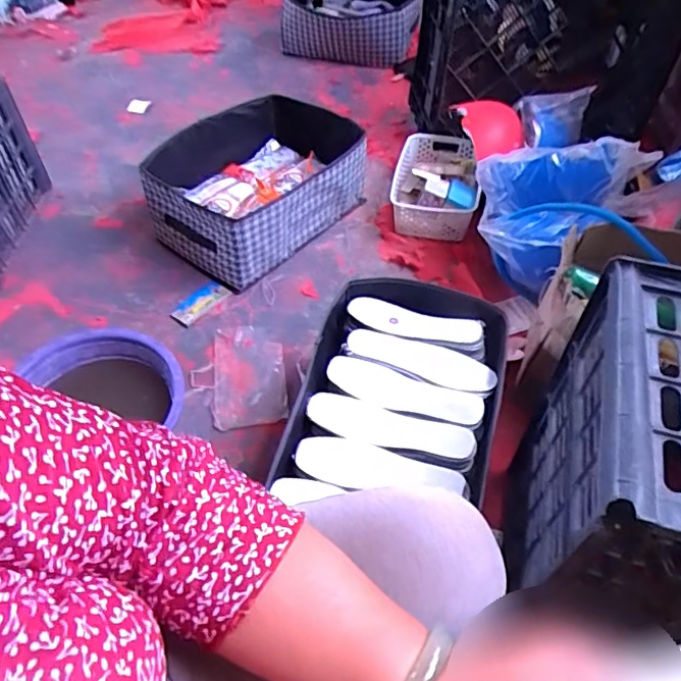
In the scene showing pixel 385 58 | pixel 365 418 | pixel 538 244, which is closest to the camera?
pixel 365 418

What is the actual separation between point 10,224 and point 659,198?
1.378 metres

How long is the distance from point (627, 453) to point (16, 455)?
39.5 cm

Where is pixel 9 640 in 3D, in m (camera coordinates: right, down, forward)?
(-0.132, 0.120, 0.226)

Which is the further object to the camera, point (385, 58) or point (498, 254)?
point (385, 58)

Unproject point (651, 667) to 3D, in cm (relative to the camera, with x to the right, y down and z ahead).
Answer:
(15.9, 16.7, 29.0)

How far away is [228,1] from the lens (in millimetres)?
2418

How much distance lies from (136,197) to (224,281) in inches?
16.20

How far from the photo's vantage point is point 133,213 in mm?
1398

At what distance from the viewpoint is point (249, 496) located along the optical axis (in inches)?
14.01

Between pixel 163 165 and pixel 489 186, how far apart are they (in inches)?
29.12

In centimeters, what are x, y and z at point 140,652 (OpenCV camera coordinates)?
(-10.0, 15.5, 28.1)

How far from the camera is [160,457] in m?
0.342

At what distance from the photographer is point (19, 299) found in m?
1.205

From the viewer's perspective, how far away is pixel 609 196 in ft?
3.357

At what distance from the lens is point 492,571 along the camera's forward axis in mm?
387

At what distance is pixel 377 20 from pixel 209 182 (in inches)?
29.45

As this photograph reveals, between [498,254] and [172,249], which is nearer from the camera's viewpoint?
[498,254]

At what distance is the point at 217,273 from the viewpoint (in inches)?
47.64

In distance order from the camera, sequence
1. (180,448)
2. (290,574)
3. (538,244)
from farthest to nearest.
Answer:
(538,244) > (180,448) > (290,574)

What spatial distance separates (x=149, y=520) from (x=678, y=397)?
1.372ft

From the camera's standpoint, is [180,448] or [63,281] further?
[63,281]

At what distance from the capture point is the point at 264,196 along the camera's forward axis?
4.325 feet
